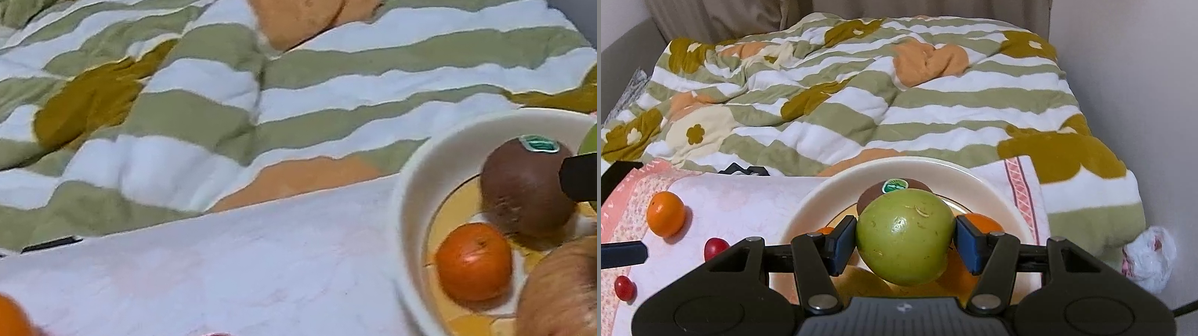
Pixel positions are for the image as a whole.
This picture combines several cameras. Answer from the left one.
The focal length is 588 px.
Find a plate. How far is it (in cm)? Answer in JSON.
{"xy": [412, 248], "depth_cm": 27.1}
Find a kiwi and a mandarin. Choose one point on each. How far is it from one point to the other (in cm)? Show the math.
Kiwi: at (521, 185), depth ≈ 27.7 cm
Mandarin: at (472, 260), depth ≈ 25.4 cm
Difference in the image plane ≈ 4.6 cm
Depth difference = 27.7 - 25.4 = 2.3 cm
Total distance = √(difference in the image plane² + depth difference²) = √(4.6² + 2.3²) = 5.1 cm
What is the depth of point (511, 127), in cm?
32.1
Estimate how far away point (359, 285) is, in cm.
28.0
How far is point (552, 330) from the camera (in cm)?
20.1
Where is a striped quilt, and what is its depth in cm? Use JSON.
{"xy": [200, 91], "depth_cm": 61.5}
